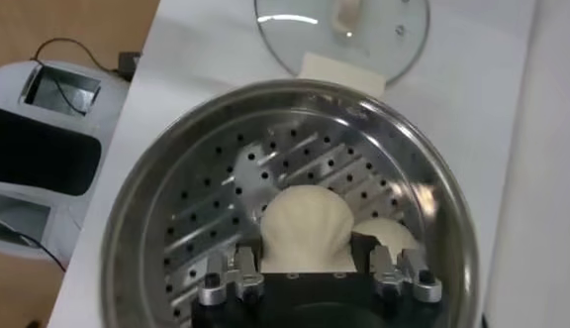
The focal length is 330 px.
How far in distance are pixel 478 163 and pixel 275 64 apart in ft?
1.164

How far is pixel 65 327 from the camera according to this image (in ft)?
1.400

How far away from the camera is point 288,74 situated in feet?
1.641

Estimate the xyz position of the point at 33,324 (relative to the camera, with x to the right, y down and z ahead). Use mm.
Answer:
(-820, 522, 1068)

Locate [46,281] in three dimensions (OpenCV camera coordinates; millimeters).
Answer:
(-792, 390, 1086)

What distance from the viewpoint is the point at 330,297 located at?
14.7 centimetres

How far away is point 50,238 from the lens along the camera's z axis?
89.9 centimetres

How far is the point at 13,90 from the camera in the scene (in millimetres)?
934

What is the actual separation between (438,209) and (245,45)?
366 millimetres

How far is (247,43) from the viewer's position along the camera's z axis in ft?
1.651

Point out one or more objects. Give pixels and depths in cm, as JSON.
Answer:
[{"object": "held baozi", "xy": [308, 224], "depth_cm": 23.3}]

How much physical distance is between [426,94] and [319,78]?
0.966 ft

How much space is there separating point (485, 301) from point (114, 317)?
1.641ft

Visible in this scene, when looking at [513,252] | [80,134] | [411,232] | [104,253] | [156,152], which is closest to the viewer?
[104,253]

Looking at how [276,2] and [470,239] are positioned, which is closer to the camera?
[470,239]

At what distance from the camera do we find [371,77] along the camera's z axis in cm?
29.8

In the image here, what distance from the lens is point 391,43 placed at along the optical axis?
508mm

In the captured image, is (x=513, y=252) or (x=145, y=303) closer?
(x=145, y=303)
